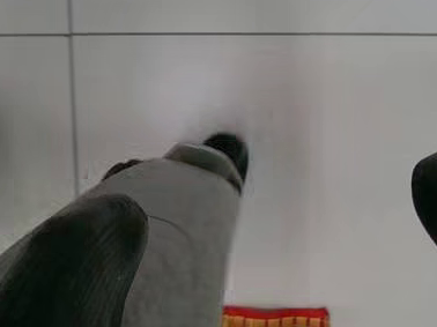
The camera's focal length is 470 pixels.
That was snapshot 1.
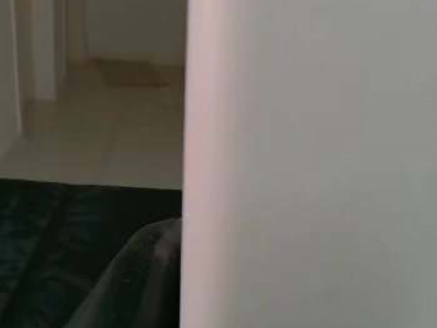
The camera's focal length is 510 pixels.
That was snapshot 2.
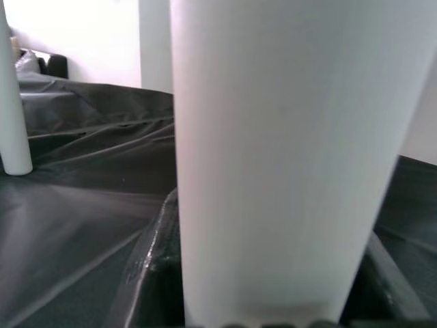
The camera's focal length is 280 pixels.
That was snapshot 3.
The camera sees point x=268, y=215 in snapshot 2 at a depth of 2.1 in.
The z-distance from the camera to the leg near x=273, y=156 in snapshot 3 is 2.1 in.
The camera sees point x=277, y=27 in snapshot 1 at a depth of 23.0 in.
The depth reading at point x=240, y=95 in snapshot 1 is 24.1 in.
